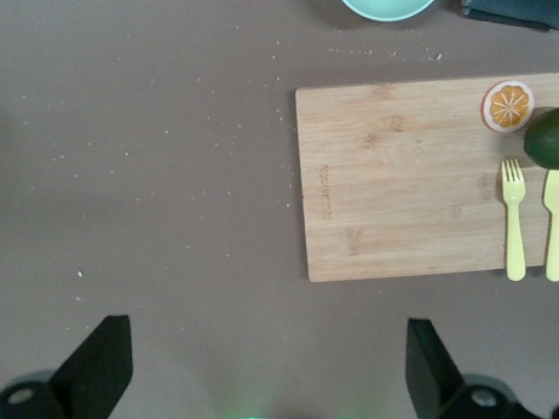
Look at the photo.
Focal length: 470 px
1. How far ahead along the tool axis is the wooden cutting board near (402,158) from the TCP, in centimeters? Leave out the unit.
37.1
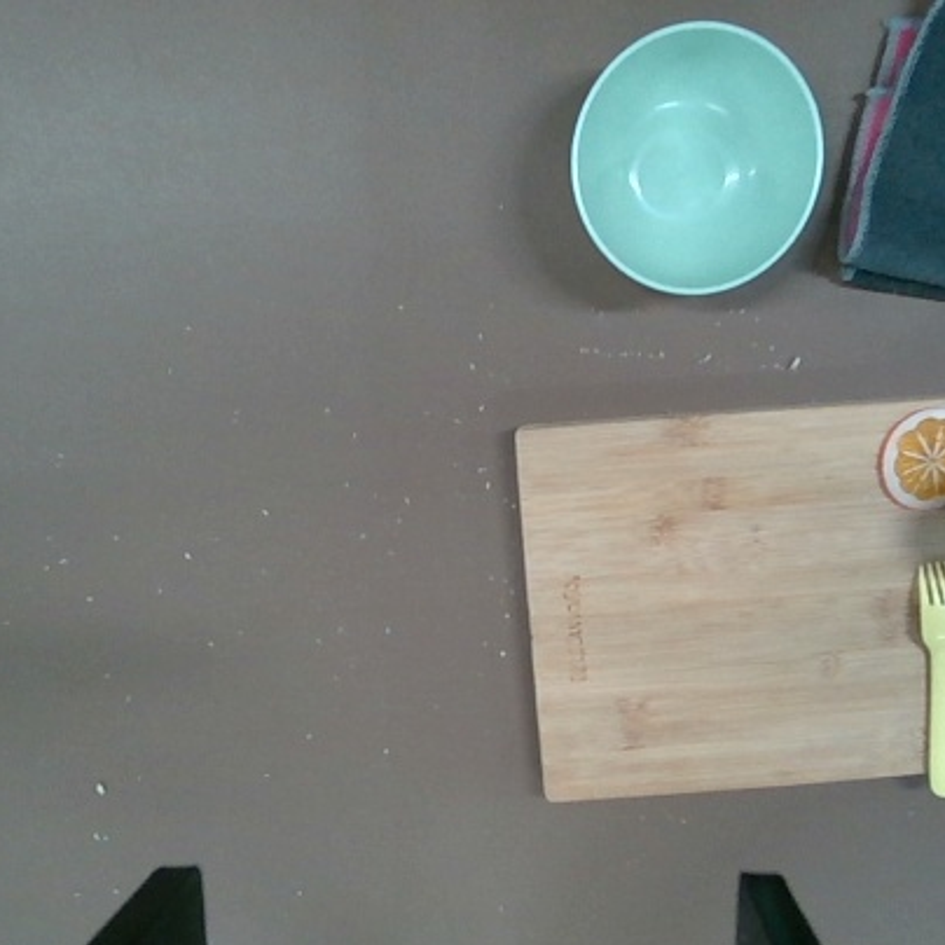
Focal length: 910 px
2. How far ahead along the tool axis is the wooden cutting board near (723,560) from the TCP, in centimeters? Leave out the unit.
36.7
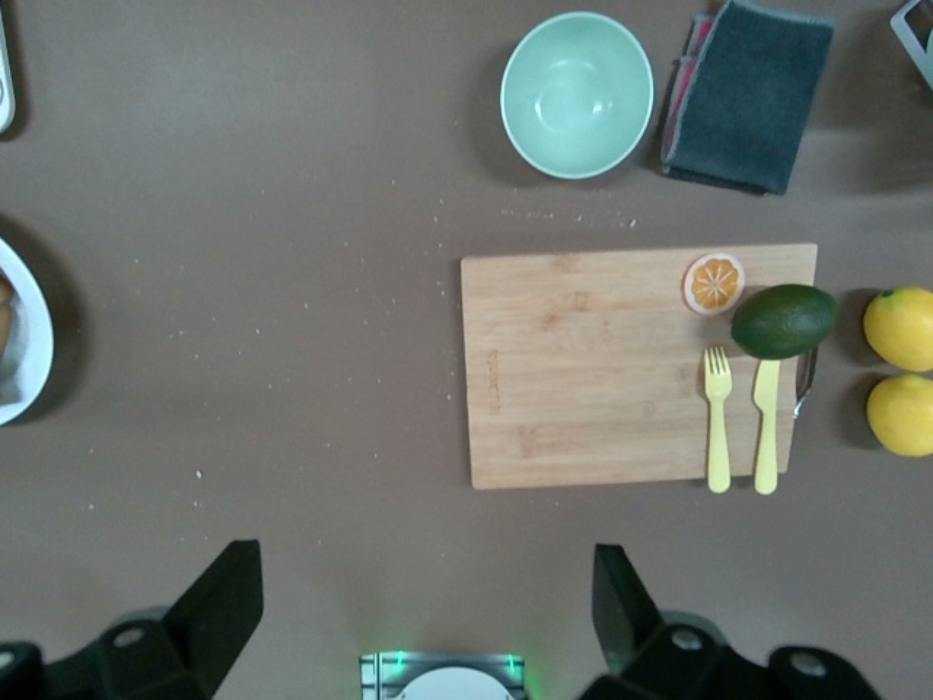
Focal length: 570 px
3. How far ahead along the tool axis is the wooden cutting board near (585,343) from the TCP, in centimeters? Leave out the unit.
37.7
